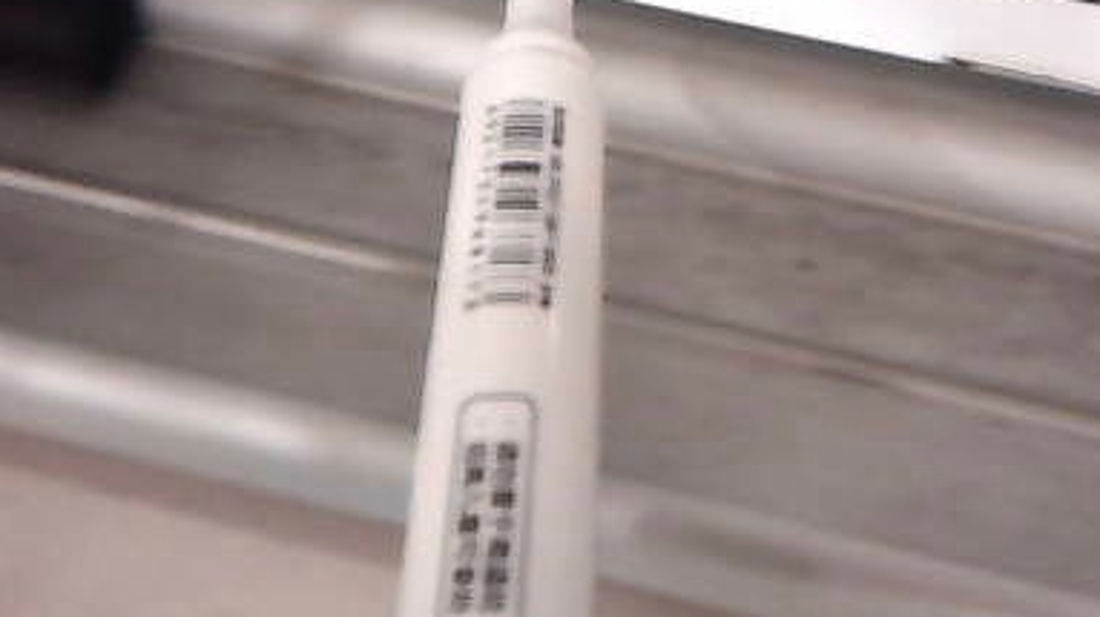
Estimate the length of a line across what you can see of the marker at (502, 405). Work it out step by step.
Actual size: about 1.4 cm
Edges: (423, 402), (598, 410)
Size in the image = sqrt((598 - 423)^2 + (410 - 402)^2) = 175 px
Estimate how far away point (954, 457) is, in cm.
13.9
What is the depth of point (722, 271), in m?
0.15
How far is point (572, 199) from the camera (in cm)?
11.5
